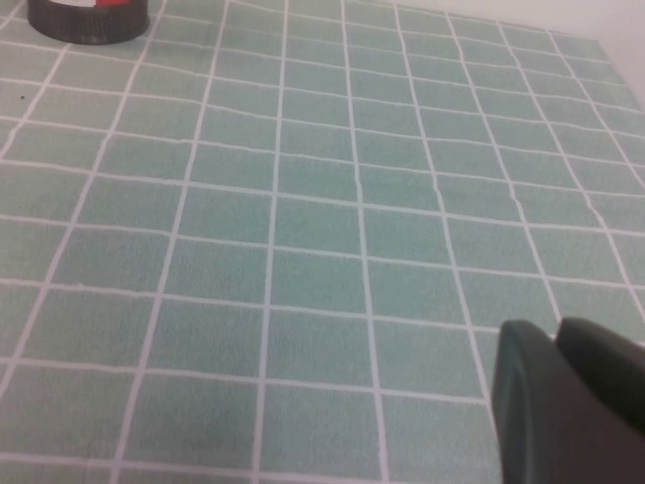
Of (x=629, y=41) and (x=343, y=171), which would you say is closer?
(x=343, y=171)

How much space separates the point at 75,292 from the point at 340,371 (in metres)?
0.113

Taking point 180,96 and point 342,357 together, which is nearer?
point 342,357

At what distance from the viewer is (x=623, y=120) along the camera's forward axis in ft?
1.515

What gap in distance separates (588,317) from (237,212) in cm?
17.9

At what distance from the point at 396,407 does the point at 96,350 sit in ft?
0.387

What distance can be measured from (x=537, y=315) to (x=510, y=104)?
209 mm

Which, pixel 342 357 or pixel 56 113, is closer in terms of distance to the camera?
pixel 342 357

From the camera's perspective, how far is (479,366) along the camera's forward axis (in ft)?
0.859

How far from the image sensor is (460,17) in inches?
21.41

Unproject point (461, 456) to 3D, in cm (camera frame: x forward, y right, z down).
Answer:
(22.9, 5.5, 7.8)

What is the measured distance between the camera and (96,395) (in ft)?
0.718

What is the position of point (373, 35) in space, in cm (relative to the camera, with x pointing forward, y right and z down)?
(48.5, 4.7, -17.0)

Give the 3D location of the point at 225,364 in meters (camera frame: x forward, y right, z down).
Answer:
(0.239, -0.035, 0.046)

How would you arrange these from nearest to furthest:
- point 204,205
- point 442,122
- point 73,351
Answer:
point 73,351, point 204,205, point 442,122

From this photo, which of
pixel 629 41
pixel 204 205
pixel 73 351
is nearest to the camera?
pixel 73 351

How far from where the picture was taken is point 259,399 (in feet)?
0.755

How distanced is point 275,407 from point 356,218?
123 millimetres

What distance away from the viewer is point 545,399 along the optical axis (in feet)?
0.268

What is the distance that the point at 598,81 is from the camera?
0.508 m

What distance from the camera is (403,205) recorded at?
333 mm

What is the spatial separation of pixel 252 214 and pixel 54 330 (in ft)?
0.360

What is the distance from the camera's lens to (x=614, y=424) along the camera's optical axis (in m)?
0.074
